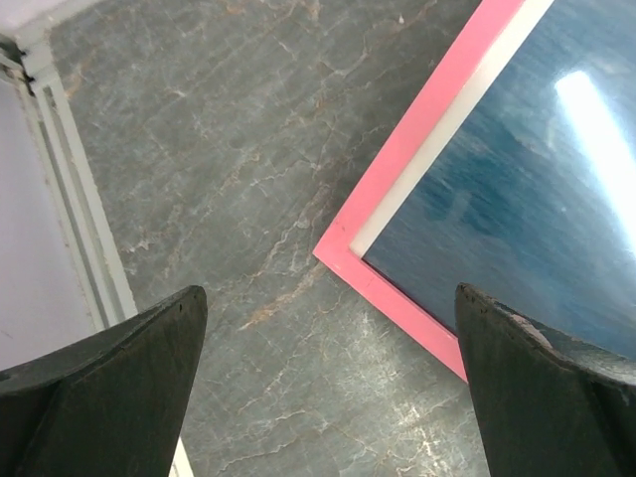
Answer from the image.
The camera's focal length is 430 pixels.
Prompt: Tell me how far into the scene the spot at pixel (531, 358) sits, measured from the camera. I need it in mm. Just the number.
Response: 89

Prompt: please estimate depth for the spot at pixel (357, 357)
I need it in mm. Just the number.
Response: 337

Prompt: Can you tell how far the spot at pixel (556, 431) is from the camera in mm? Just the number.
Response: 79

Prompt: What's the depth to the spot at pixel (151, 229) in mm? Just the number.
Response: 383

Prompt: Let me check the distance from the spot at pixel (531, 358) to the spot at pixel (151, 229). I need it in mm. Just the number.
Response: 352

